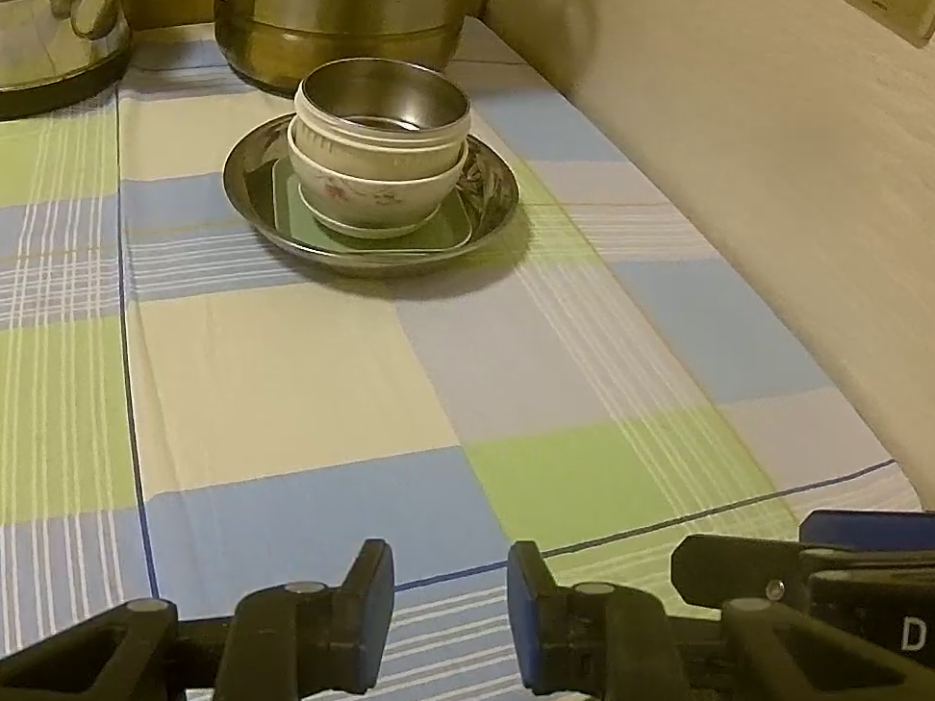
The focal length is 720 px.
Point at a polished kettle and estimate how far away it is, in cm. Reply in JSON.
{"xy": [25, 5], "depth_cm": 50.1}
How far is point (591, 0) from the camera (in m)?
0.685
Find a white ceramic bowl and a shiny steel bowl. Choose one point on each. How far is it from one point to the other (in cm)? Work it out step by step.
White ceramic bowl: at (368, 191), depth ≈ 44.0 cm
Shiny steel bowl: at (382, 98), depth ≈ 49.1 cm
Gap in the image plane ≈ 8.6 cm
Depth gap = 49.1 − 44.0 = 5.1 cm
Straight-line distance = √(gap in the image plane² + depth gap²) = √(8.6² + 5.1²) = 10.0 cm
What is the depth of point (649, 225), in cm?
58.9
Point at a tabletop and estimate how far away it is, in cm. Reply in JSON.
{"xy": [279, 397], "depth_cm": 39.7}
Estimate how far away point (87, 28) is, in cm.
54.0
